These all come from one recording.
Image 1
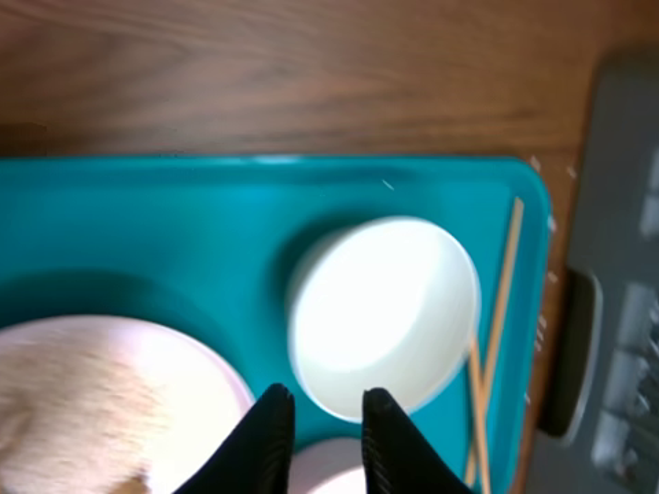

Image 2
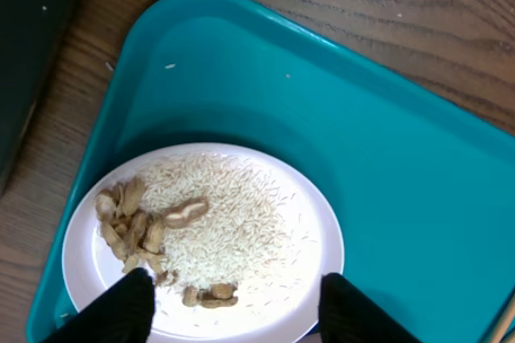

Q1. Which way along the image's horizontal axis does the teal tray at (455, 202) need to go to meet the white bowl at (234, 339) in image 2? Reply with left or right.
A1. left

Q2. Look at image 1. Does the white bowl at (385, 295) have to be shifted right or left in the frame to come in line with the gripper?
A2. left

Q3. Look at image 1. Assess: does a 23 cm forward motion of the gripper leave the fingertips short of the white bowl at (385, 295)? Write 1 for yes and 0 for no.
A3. 0

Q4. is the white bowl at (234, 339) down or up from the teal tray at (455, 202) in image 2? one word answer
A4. down

